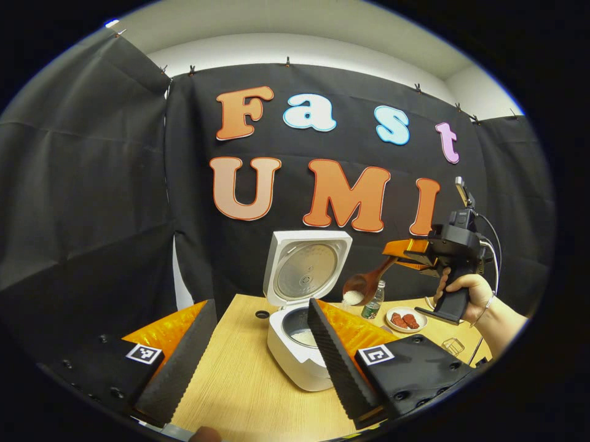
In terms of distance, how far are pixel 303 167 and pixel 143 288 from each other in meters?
0.86

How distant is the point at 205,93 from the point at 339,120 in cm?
67.8

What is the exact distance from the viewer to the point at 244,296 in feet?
2.72

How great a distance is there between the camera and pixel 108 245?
39.3 cm

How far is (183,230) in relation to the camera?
83.9 cm

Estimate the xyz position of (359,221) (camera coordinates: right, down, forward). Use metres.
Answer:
(0.274, 0.001, 0.794)

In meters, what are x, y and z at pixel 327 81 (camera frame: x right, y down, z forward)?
(0.199, -0.761, 0.715)

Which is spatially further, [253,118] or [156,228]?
[253,118]

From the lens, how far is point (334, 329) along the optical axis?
0.335ft

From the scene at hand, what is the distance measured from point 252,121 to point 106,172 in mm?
635

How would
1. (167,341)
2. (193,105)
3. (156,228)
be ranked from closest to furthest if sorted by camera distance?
1. (167,341)
2. (156,228)
3. (193,105)

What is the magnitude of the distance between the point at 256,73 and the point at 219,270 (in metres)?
1.17

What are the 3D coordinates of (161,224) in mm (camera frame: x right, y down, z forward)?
(-580, 20, 718)

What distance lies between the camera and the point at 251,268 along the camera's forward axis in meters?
0.86

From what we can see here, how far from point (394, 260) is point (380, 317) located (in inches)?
21.71

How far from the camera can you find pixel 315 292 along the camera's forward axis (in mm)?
528

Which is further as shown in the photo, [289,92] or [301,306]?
[289,92]

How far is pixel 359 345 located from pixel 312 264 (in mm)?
402

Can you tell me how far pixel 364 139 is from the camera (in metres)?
0.75

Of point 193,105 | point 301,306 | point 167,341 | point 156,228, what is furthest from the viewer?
point 193,105

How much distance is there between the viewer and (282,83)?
2.358ft

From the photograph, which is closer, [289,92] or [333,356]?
[333,356]

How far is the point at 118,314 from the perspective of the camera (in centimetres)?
39.1
